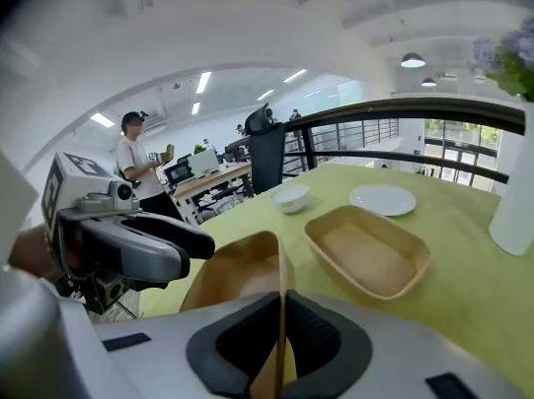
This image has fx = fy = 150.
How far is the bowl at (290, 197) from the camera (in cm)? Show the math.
Physical size ≈ 9.0 cm
Edges: (271, 199), (308, 199)
Apparent size = 308 − 271 = 37 px
Depth = focal length × physical size ÷ apparent size = 150 × 9.0 ÷ 37 = 36.5 cm
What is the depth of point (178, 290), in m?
0.229
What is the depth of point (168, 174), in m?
1.488
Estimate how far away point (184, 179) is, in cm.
157.9
